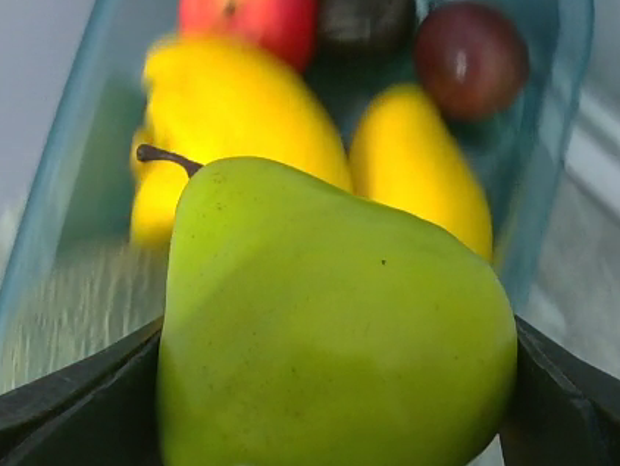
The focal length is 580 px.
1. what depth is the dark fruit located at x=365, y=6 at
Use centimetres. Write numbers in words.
thirty centimetres
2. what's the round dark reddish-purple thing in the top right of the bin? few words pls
looks like a plum
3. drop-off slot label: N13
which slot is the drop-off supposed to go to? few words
slot N13
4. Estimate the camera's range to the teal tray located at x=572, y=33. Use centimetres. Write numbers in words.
twenty-three centimetres
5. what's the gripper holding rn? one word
pear
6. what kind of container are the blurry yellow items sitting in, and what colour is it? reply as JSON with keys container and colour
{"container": "bin", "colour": "teal"}
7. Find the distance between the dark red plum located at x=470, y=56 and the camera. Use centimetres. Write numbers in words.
twenty-seven centimetres
